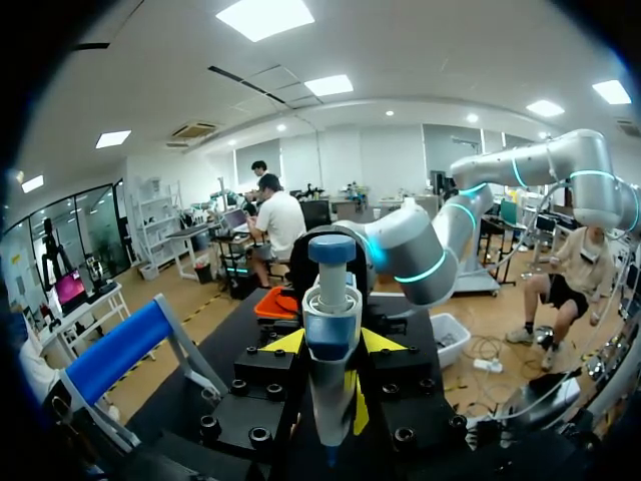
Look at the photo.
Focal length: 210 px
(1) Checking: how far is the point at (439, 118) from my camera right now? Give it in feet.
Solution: 11.8 feet
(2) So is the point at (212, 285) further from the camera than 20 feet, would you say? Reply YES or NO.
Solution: NO
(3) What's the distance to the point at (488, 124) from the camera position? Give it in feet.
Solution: 10.7 feet
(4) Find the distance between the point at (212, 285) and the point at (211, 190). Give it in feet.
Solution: 12.1 feet
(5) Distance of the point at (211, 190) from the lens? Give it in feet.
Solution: 16.9 feet
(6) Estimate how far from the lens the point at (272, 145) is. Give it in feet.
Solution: 17.1 feet
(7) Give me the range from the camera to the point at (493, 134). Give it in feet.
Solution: 12.3 feet
